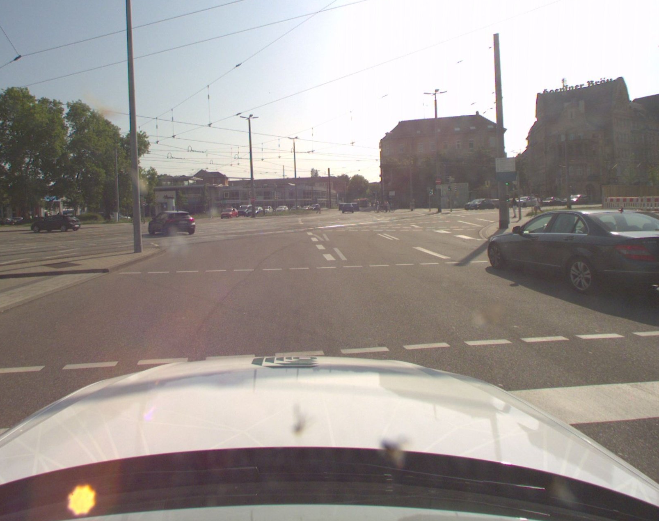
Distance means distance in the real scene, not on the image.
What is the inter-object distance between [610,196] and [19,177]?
6636 centimetres

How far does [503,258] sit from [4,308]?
996cm

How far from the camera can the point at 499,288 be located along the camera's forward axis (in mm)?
7713

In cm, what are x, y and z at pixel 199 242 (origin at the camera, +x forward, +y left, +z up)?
(1658, 561, 73)

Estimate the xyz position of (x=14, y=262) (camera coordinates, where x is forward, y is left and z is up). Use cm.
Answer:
(1145, 988, -13)

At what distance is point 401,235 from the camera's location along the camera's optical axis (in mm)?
19267

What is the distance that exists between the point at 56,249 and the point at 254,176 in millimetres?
38580

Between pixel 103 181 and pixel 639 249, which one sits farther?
pixel 103 181

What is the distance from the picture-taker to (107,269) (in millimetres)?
9190

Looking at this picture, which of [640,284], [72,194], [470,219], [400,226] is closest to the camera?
[640,284]

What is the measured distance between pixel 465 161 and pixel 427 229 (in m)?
61.2

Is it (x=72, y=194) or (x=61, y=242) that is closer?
(x=61, y=242)

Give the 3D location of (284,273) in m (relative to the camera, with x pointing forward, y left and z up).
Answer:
(9.32, 1.09, -0.29)

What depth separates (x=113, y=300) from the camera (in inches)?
255

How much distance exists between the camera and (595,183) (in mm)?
85734

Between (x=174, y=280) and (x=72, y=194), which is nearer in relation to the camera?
(x=174, y=280)

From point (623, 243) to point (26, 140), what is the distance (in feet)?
202

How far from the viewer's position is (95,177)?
56093mm

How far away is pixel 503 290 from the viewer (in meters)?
7.56

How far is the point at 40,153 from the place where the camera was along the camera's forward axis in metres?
49.9

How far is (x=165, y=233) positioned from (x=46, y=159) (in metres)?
41.4

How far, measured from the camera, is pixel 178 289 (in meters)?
7.36

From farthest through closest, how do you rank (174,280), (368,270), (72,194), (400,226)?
(72,194)
(400,226)
(368,270)
(174,280)
